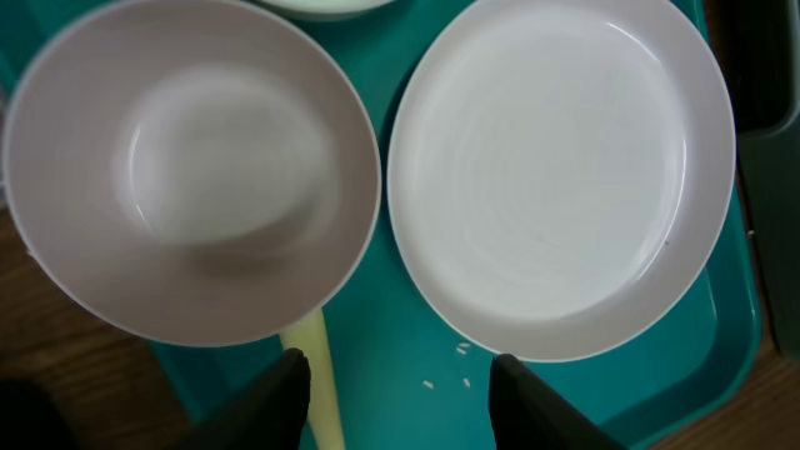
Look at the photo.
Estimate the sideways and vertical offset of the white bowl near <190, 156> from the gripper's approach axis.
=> Left 8.7 cm, up 2.4 cm.
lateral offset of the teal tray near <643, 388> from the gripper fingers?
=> Right 14.8 cm.
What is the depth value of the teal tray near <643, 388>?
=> 24.7 cm.
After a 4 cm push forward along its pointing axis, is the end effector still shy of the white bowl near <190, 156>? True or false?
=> True.
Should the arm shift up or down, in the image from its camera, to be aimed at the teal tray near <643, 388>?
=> Down.
